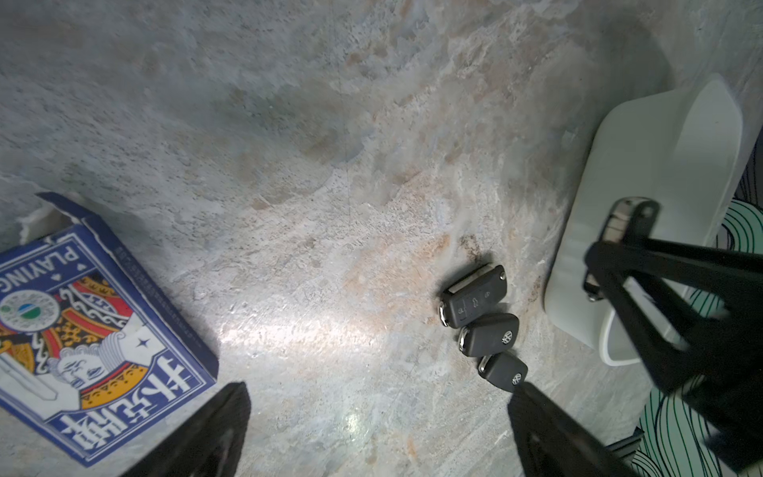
If the storage box seen at x=104, y=360 must leave the photo by the nearest side, which way does it travel, left or right?
A. left
B. right
A.
After a quarter turn to the left, which edge would the storage box seen at x=104, y=360 be closer to, the bottom or top?
A. bottom
B. top
A.
